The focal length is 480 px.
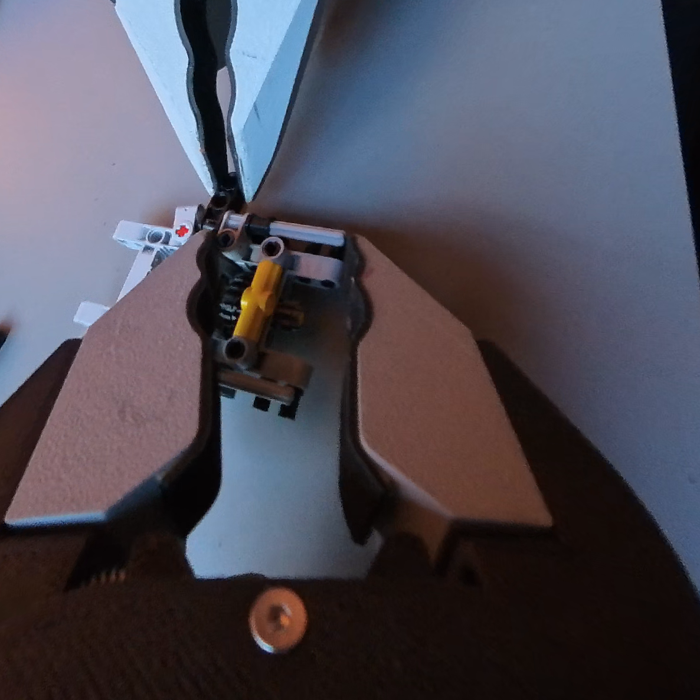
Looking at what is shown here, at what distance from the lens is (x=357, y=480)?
77 millimetres

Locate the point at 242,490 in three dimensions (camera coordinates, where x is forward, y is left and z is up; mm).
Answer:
(151, 35, -43)

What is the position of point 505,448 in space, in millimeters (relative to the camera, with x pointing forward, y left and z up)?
(79, -22, -14)

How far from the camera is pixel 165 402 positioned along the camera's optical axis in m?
0.08

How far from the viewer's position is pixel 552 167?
0.15m

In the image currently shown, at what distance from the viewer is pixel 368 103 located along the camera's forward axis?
169mm

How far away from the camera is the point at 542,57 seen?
162 mm

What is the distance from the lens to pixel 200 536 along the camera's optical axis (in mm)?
150

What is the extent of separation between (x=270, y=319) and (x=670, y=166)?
12.7 centimetres

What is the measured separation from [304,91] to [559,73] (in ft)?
0.29

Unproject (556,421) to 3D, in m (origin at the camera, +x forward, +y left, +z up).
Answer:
(0.085, -0.032, -0.011)

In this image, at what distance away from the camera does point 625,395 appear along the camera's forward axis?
0.14 meters

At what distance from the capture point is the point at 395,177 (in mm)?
162

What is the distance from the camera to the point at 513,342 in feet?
0.48
